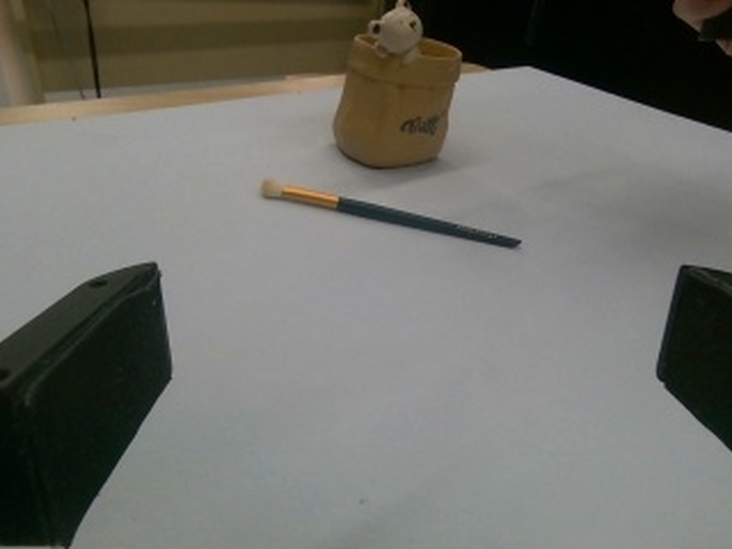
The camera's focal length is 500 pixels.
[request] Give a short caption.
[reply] Brush and tan holder on a table
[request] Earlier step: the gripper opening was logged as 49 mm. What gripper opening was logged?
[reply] The logged gripper opening was 49 mm.
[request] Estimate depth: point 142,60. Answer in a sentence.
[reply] The range from the camera to point 142,60 is 1.467 meters.
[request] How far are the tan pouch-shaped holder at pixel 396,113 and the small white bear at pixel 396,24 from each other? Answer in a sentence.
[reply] A straight line from the tan pouch-shaped holder at pixel 396,113 to the small white bear at pixel 396,24 would be 0.055 meters long.
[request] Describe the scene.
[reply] A brush with a dark handle and a gold-colored collar lies on a pale tabletop. Behind it stands a tan pouch-shaped holder with a small white animal figure at its rim. Two black gripper fingers show at the left and right edges.
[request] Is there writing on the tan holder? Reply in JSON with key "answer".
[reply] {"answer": "yes"}
